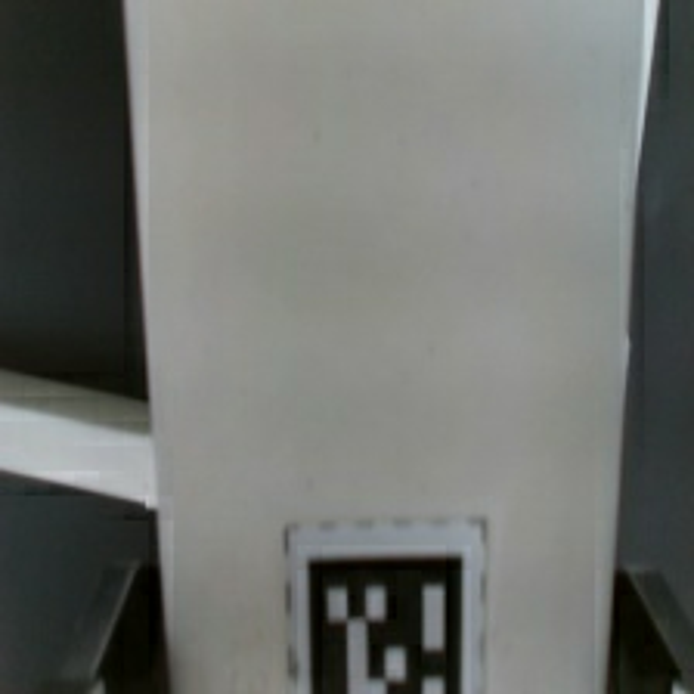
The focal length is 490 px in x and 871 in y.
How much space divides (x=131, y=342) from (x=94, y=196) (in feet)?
0.16

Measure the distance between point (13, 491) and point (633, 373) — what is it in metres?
0.35

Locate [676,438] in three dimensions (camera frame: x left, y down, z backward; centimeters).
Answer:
(-17.2, 2.9, -25.9)

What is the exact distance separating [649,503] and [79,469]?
300mm

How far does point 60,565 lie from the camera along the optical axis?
29.4 cm

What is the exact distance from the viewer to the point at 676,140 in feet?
0.80

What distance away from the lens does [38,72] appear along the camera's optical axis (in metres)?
0.26

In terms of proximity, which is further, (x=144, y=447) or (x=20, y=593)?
(x=20, y=593)

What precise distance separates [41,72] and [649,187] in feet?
1.04

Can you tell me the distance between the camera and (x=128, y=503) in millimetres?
284

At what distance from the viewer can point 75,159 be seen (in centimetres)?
26.6

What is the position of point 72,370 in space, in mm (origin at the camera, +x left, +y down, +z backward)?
(159, 9, -280)

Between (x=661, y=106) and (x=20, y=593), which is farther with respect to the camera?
(x=20, y=593)

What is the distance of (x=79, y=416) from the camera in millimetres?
254

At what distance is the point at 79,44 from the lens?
0.26 m

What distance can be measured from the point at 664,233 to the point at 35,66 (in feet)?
1.09

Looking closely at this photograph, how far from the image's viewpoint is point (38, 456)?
0.825 feet

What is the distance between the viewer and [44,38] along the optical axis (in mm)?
260

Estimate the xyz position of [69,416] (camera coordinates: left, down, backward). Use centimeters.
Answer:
(14.5, 2.2, -25.2)
